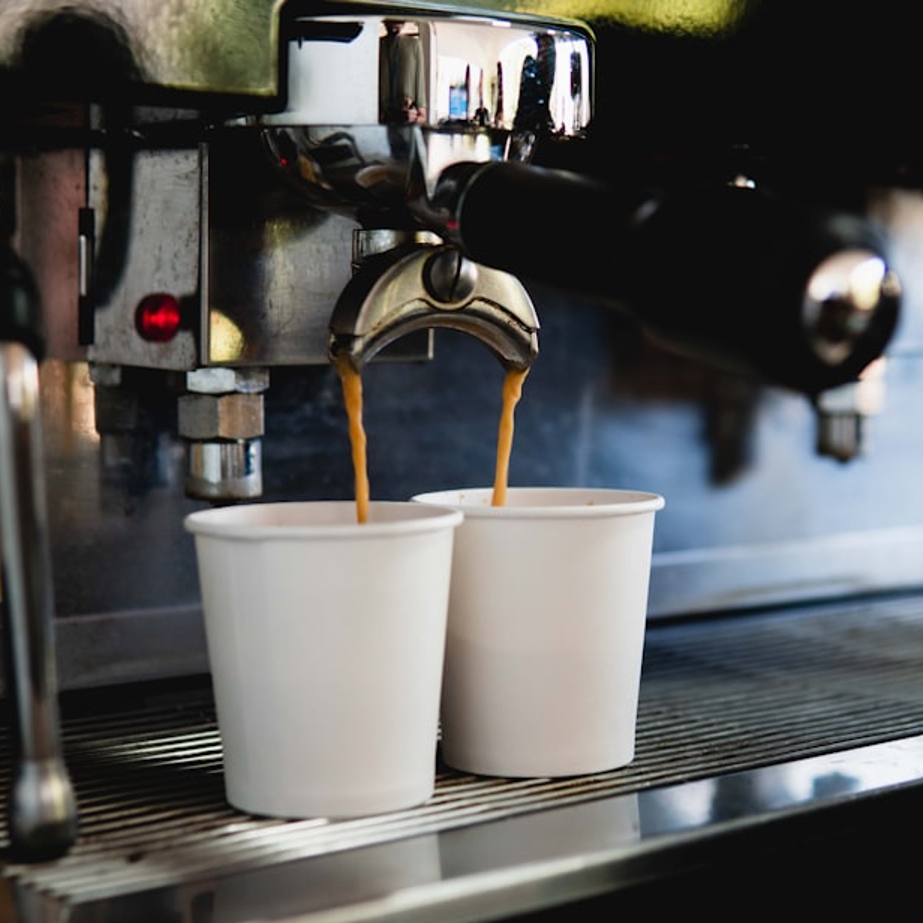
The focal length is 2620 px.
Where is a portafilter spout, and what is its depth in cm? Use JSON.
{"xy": [430, 303], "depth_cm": 62.9}
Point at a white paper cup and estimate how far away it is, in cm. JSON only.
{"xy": [325, 651], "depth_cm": 57.7}
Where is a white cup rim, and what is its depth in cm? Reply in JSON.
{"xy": [318, 519], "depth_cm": 63.6}
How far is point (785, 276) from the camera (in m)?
0.510
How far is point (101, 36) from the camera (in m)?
0.570
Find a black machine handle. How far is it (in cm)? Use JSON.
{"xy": [690, 265], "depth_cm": 52.1}
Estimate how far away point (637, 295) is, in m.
0.531
